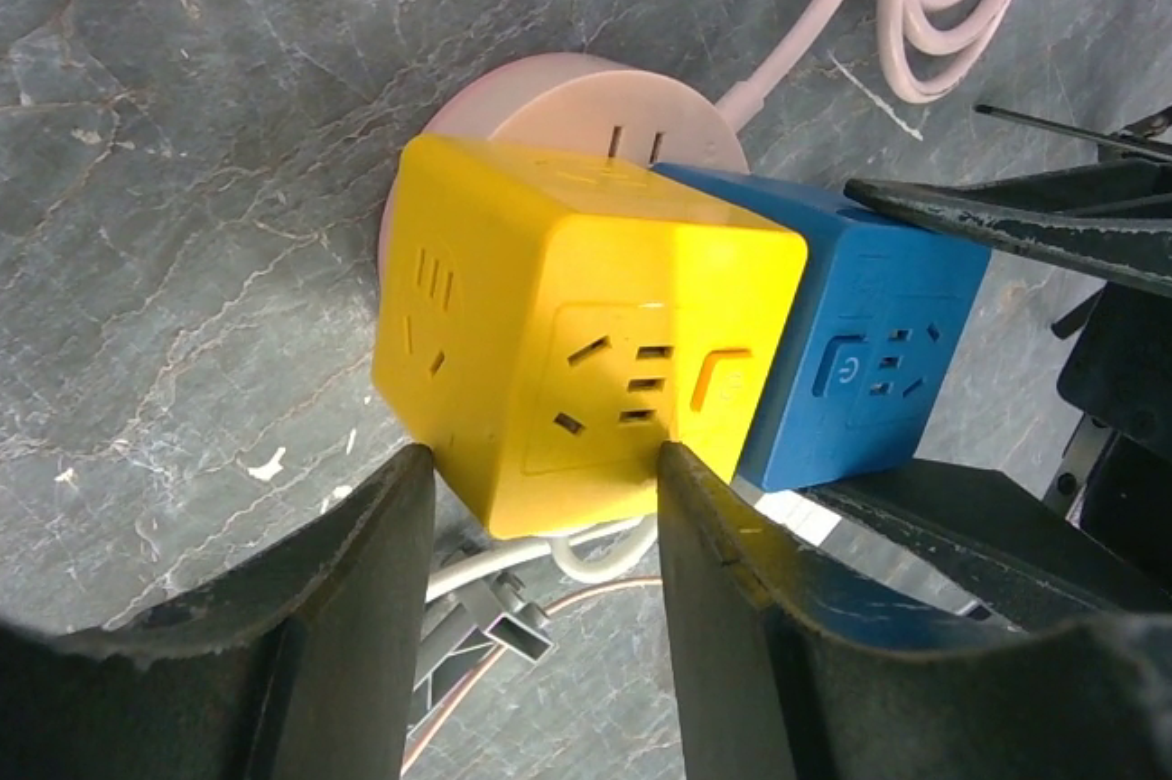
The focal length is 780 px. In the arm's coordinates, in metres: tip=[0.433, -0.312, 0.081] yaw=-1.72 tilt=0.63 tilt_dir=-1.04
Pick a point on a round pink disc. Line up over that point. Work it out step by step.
Round pink disc: at (569, 96)
Where the gripper would land: (540, 457)
Offset right in the image ≈ 0.033 m
Offset up in the image ≈ 0.058 m
Image right, in the arm's axes = (cos(yaw), sin(yaw)) = (cos(-1.72), sin(-1.72)) = (-0.149, -0.989)
Image up, in the arm's axes = (-sin(yaw), cos(yaw)) = (0.989, -0.149)
Move = offset right × image right + offset up × image up = 0.033 × (-0.149, -0.989) + 0.058 × (0.989, -0.149) = (0.052, -0.041) m
New position = tip + move = (0.433, -0.312) + (0.052, -0.041) = (0.485, -0.353) m
Distance to move = √(0.052² + (-0.041)²) = 0.066 m
Lined up before moving (within 0.02 m)? 0.066 ≥ 0.02, so no
